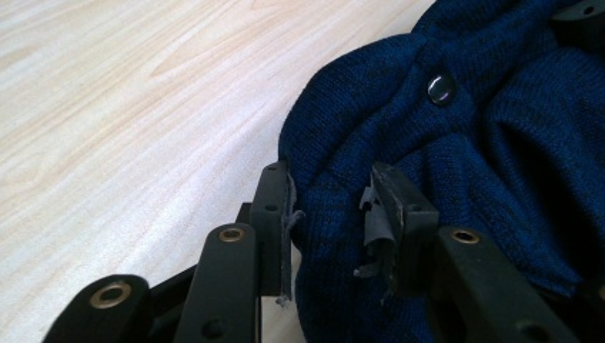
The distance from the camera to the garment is 10 cm.
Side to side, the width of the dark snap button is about 1 cm.
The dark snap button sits 10 cm from the camera.
